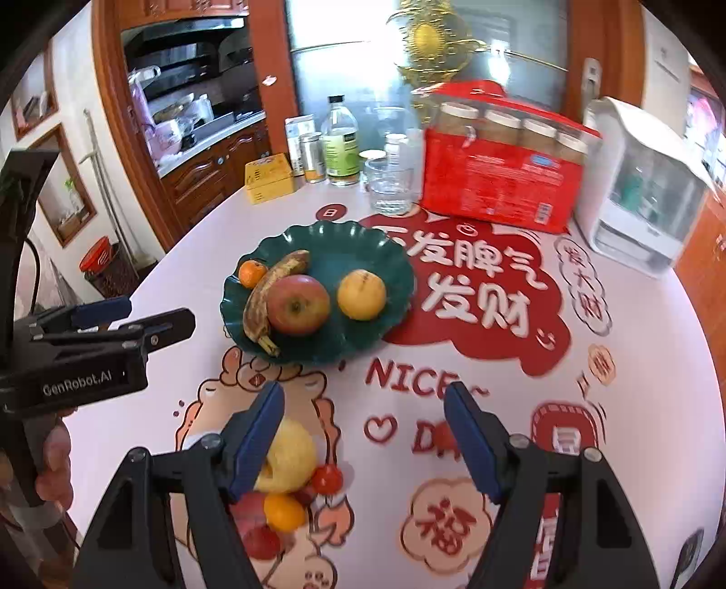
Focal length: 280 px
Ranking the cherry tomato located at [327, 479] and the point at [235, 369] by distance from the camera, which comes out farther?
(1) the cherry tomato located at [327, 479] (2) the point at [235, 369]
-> (2) the point at [235, 369]
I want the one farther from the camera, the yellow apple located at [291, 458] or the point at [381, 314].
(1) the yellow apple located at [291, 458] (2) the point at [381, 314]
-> (2) the point at [381, 314]
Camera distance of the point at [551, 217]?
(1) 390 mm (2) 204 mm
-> (1) 390 mm
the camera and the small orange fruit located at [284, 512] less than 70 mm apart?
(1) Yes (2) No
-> (2) No
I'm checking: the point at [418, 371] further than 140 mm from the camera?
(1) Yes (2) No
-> (1) Yes
